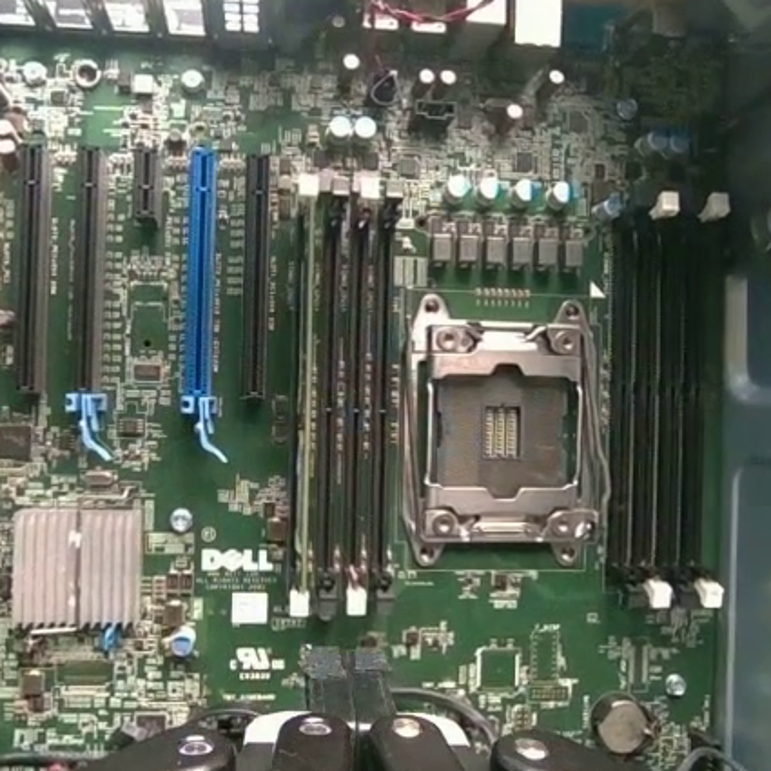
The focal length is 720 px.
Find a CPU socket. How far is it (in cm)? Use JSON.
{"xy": [496, 432], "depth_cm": 27.6}
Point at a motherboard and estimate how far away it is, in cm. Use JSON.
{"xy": [185, 501], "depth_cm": 26.8}
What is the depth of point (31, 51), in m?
0.265
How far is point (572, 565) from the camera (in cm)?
28.0
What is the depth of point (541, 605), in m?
0.279
